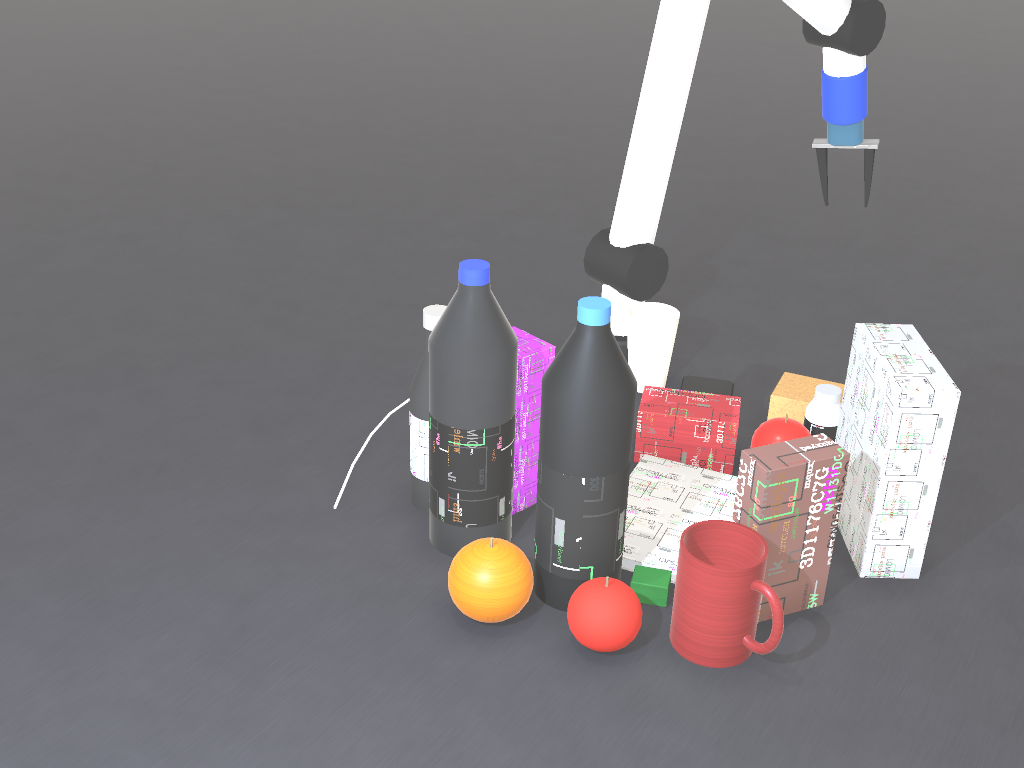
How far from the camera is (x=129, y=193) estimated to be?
7.393 feet

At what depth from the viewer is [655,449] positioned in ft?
4.620

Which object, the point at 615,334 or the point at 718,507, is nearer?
the point at 718,507

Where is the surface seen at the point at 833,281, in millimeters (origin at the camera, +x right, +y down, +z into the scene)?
(529, -169, 1957)

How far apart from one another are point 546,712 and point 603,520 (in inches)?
7.32

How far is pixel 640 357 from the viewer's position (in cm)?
155.6

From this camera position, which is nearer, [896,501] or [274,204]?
[896,501]

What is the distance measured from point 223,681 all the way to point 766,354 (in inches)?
37.12

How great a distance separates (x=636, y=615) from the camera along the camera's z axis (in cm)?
109.0

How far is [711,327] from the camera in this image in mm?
1779

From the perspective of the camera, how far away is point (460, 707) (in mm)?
1042

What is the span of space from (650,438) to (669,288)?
559 millimetres

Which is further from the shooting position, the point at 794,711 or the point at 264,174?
the point at 264,174

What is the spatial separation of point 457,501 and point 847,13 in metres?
0.956

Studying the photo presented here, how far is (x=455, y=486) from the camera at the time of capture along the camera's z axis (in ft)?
3.934

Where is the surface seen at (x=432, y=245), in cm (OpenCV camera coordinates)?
(-13.7, -23.9, 205.3)

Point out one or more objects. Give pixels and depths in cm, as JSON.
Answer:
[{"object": "cup", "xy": [651, 341], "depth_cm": 153.8}]

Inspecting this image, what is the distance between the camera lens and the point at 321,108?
2.855 meters
